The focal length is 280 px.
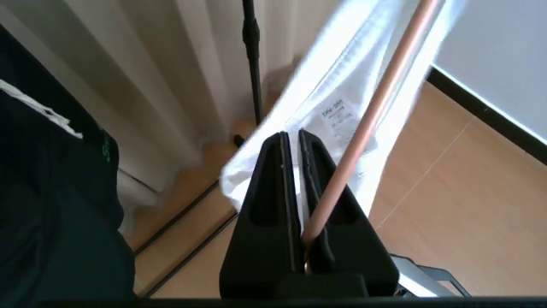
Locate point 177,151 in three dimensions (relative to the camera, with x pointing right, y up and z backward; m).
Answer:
(-0.367, 0.012, -1.084)

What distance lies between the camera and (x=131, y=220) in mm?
1162

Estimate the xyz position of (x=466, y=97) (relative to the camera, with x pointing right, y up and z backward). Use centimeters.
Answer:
(97.3, 27.9, -136.7)

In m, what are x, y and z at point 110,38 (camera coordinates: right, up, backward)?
(-0.331, 0.239, -0.567)

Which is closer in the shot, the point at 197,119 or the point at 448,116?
the point at 197,119

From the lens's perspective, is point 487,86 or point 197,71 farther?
point 487,86

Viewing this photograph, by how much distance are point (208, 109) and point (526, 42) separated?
1244 millimetres

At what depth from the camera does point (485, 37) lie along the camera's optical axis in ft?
3.755

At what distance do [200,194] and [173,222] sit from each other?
0.527 feet

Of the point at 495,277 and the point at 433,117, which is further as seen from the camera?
the point at 433,117

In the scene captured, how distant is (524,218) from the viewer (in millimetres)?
1179

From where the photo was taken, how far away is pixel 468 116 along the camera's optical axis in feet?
4.575

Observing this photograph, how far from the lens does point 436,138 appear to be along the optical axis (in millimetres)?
1352

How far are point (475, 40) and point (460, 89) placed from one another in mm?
255

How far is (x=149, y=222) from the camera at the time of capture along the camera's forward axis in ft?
3.895

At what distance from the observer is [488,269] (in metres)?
1.103

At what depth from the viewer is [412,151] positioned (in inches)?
52.25

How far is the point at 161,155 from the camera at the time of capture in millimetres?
1072

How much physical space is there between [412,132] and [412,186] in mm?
289

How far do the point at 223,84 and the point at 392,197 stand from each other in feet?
2.880

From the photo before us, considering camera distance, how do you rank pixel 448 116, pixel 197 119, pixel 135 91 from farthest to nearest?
pixel 448 116 → pixel 197 119 → pixel 135 91

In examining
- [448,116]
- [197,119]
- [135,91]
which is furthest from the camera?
[448,116]

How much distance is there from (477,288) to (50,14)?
1539 millimetres
